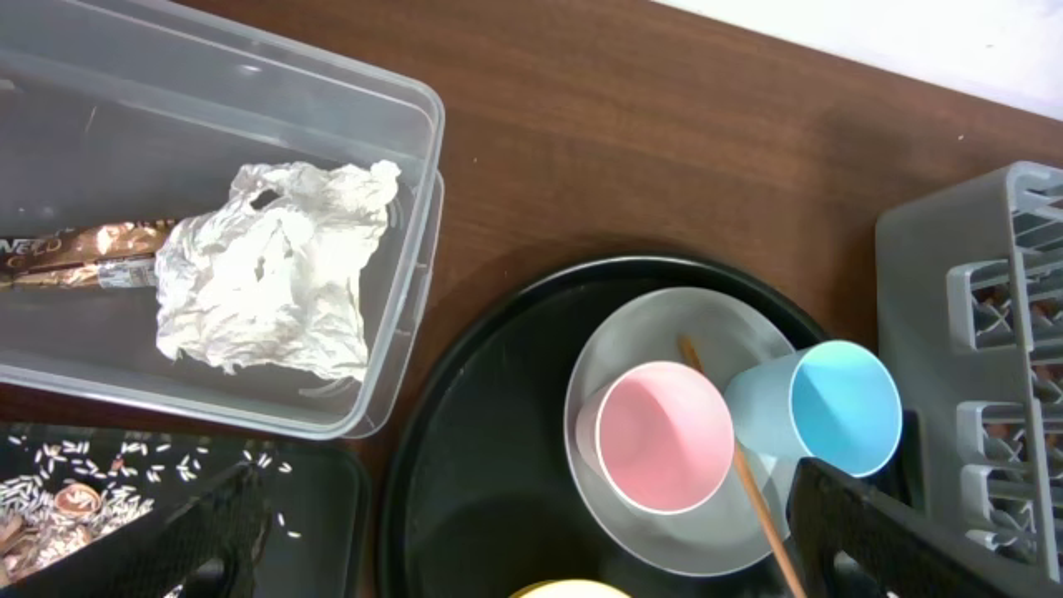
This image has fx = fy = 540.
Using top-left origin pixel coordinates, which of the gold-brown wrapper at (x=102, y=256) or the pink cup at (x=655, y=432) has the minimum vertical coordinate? the gold-brown wrapper
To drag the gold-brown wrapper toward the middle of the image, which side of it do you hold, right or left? right
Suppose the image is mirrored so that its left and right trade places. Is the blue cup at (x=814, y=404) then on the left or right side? left
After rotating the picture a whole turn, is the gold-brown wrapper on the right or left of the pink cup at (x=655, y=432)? left
